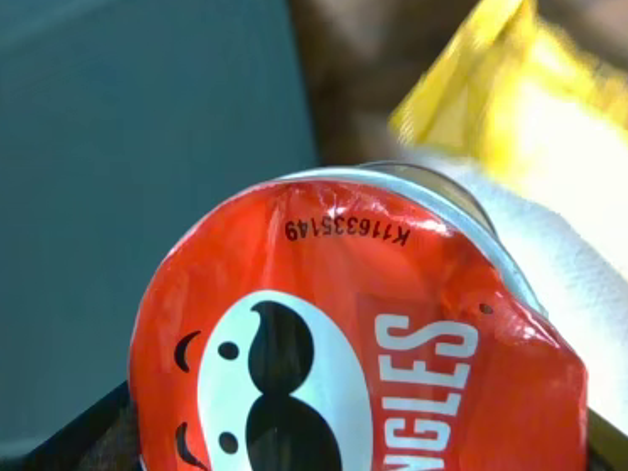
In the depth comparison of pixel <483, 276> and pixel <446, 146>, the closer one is pixel <483, 276>.
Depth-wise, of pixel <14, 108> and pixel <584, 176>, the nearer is pixel <584, 176>.
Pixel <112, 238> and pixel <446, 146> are five inches apart.
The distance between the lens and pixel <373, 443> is three inches.
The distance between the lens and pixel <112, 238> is nine inches.
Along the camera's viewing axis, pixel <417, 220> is three inches out.
